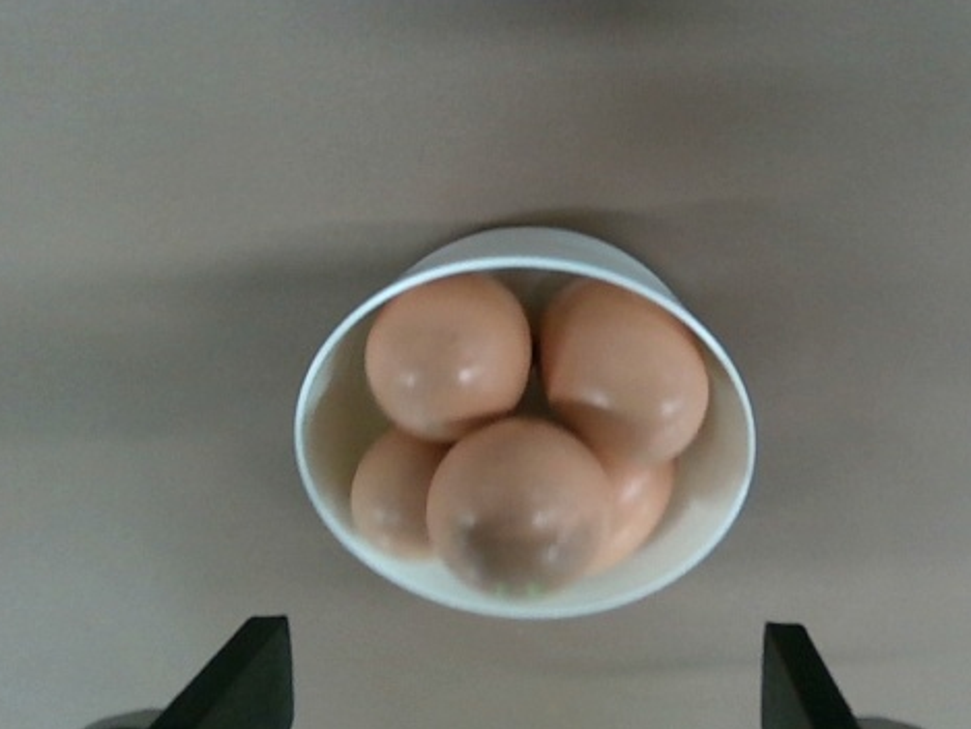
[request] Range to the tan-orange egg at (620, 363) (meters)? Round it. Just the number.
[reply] 0.20
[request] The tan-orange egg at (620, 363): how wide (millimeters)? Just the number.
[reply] 51
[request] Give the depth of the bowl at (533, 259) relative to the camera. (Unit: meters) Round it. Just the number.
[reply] 0.19
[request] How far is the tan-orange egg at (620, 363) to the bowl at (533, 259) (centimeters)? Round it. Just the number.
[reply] 3
